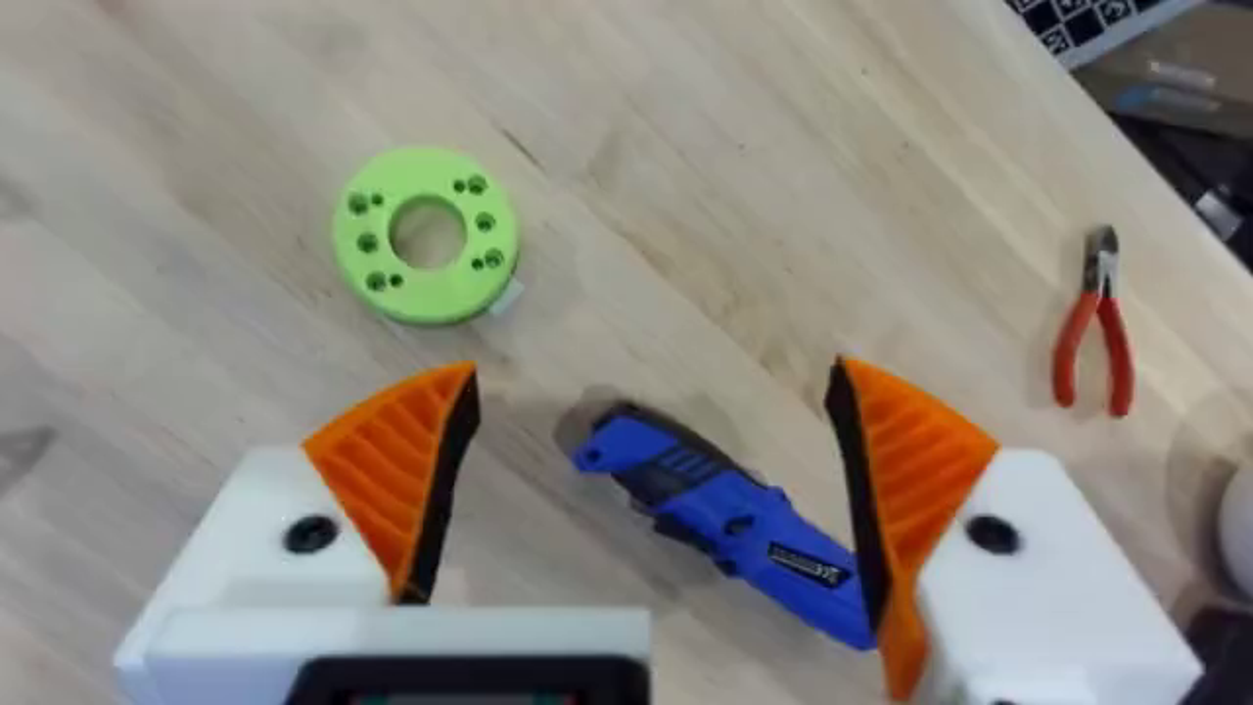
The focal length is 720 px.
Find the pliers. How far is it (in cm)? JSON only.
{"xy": [1093, 322], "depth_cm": 49.4}
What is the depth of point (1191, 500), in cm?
50.8
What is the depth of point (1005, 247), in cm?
48.0
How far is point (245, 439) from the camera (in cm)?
34.7
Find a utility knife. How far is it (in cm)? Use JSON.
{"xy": [725, 519], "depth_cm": 37.0}
